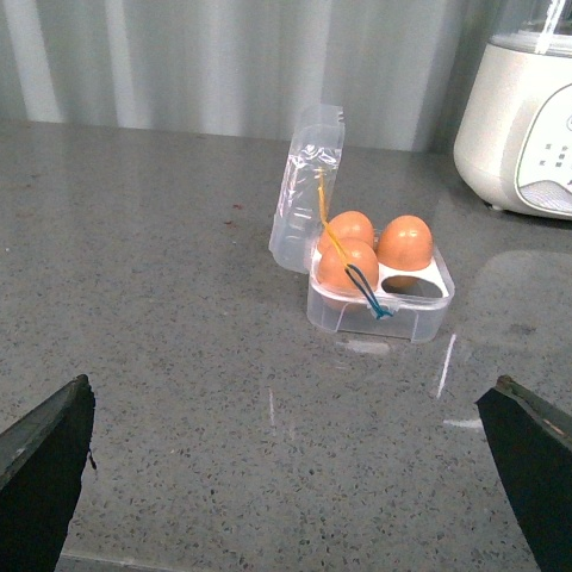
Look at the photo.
lateral correction for the egg seen at (347, 225) - Right.
distance from camera to the egg seen at (347, 225) - 13.7 inches.
